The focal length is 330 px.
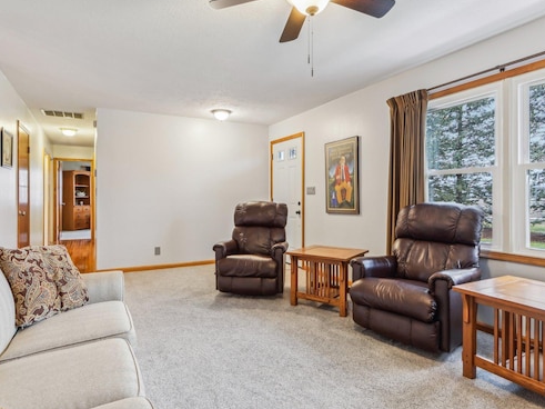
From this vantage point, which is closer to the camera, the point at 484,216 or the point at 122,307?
the point at 122,307

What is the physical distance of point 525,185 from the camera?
2732 millimetres

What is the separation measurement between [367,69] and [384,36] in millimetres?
748

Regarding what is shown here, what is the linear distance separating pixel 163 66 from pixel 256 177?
306 cm

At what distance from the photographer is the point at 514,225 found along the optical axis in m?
2.78

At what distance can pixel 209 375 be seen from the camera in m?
2.12

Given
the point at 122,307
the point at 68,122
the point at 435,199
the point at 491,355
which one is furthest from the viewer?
the point at 68,122

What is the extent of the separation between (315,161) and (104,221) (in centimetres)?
325

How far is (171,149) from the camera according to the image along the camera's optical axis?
5281mm

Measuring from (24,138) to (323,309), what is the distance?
4.49 metres

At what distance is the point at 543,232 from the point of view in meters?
2.67

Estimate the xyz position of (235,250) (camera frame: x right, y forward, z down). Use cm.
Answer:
(-46, 411, 57)

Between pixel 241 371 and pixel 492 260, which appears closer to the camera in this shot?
pixel 241 371

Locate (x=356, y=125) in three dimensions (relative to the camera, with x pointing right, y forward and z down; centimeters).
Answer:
(106, 425, -101)

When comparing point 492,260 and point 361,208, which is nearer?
point 492,260

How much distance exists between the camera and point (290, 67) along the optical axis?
3.38m

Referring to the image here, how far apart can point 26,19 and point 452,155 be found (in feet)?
12.5

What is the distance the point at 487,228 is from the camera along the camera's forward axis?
9.83 feet

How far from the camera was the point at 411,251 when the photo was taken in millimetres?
3049

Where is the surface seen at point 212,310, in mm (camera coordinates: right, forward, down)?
(-600, 3302, 1048)

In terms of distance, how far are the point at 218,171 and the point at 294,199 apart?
1405mm

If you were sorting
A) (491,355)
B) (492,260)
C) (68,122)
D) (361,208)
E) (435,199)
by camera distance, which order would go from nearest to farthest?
(491,355) → (492,260) → (435,199) → (361,208) → (68,122)

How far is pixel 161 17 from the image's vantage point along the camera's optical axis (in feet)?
7.77
